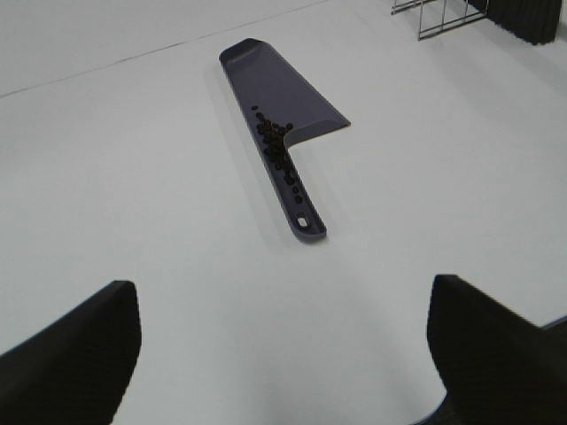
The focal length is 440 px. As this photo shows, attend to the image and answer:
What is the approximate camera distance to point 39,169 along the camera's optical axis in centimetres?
54.4

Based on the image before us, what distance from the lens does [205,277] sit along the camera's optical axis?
0.426m

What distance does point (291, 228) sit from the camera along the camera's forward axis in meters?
0.440

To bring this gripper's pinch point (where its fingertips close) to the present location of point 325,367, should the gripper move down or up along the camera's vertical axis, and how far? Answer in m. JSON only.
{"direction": "down", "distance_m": 0.111}

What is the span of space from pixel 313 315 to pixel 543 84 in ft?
1.333

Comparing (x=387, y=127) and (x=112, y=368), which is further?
(x=387, y=127)

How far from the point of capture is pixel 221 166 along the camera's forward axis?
1.690ft

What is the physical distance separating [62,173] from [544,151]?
1.811 feet

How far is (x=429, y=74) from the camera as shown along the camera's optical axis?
573 millimetres

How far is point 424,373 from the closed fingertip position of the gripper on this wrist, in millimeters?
275

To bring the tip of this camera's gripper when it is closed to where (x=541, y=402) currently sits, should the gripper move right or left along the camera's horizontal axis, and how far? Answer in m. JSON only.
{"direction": "right", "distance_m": 0.044}

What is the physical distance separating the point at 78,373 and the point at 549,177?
48.4cm

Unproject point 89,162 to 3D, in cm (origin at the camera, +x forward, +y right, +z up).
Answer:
(54.3, -23.8, 3.8)

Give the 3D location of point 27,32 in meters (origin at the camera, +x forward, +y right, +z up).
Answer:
(0.744, -0.430, 0.272)

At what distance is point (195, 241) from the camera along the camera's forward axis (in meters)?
0.453

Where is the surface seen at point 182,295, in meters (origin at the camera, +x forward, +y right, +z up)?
(0.417, -0.095, -0.097)

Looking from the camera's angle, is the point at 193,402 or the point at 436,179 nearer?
the point at 193,402

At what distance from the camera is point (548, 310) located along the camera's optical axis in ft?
1.204

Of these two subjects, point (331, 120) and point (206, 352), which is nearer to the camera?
point (206, 352)

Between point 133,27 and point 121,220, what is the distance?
0.387 metres

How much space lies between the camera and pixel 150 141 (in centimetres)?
55.4

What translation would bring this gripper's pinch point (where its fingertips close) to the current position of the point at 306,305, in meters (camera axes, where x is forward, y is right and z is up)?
(0.275, 0.022, -0.069)

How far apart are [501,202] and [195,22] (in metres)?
0.531

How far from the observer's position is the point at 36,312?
425 millimetres

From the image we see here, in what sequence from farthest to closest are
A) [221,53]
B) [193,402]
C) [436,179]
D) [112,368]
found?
[221,53] → [436,179] → [193,402] → [112,368]

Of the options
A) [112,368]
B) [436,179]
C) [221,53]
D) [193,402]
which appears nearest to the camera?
[112,368]

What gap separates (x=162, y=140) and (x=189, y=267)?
19.3cm
